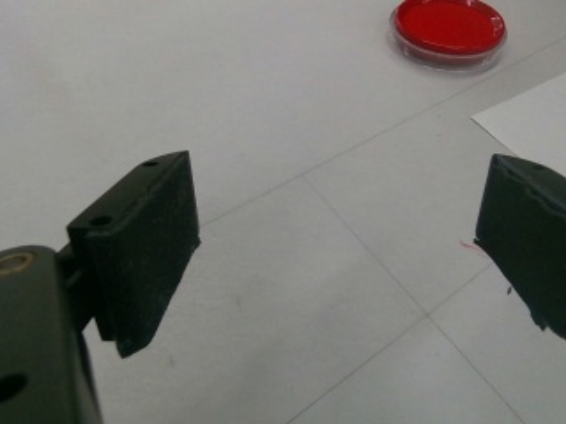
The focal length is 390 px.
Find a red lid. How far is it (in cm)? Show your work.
Pixel: (451, 27)
Endpoints: (397, 27), (504, 27)
Size in the image = 504 - 397 = 107 px
True size: about 7.5 cm
Distance = focal length * true size / size in the image = 390 * 7.5 / 107 = 27.3 cm
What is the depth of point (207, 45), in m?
0.27
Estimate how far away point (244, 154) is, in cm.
20.9
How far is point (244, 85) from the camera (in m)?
0.24
